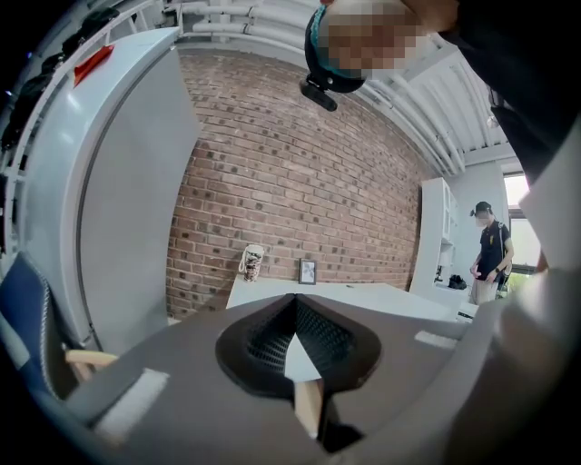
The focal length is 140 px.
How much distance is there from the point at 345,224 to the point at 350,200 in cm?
18.1

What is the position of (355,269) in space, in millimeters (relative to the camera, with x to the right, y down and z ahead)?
(469, 299, 947)

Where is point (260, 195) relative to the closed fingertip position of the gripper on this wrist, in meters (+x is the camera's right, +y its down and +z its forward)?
(-0.179, -0.237, 0.622)

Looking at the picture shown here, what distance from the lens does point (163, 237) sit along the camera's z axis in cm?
48.6

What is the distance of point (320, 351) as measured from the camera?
7.3 centimetres

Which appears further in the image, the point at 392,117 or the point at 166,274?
the point at 392,117

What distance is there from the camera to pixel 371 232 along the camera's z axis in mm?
985

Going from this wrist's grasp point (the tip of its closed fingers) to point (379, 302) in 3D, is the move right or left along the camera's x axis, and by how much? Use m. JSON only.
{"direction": "right", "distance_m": 0.456}

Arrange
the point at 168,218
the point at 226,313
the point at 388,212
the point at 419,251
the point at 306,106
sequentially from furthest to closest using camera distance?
the point at 419,251 > the point at 388,212 > the point at 306,106 > the point at 168,218 > the point at 226,313

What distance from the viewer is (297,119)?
0.779 metres

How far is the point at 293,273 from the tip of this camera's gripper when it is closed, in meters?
0.725

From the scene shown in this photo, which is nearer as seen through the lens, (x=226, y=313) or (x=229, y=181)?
(x=226, y=313)

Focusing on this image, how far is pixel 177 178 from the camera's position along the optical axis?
1.641ft

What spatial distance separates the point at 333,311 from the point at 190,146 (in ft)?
2.681

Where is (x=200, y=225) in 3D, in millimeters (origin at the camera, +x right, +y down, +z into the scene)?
(-480, -18, 641)

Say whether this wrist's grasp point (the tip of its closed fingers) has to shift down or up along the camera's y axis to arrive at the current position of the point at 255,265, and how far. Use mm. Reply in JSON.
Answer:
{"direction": "down", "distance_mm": 119}

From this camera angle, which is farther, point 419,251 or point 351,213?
point 419,251

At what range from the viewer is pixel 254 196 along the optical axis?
72.2 centimetres

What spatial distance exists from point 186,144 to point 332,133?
919 mm

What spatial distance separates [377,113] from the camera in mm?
1030

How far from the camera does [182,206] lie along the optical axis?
609 millimetres

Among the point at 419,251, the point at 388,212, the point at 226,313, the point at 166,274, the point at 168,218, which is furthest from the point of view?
the point at 419,251

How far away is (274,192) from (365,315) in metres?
0.747

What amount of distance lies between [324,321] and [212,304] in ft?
2.774

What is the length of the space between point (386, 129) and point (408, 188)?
66.0cm

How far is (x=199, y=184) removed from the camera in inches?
24.82

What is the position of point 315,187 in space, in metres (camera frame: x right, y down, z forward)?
(0.145, -0.259, 0.829)
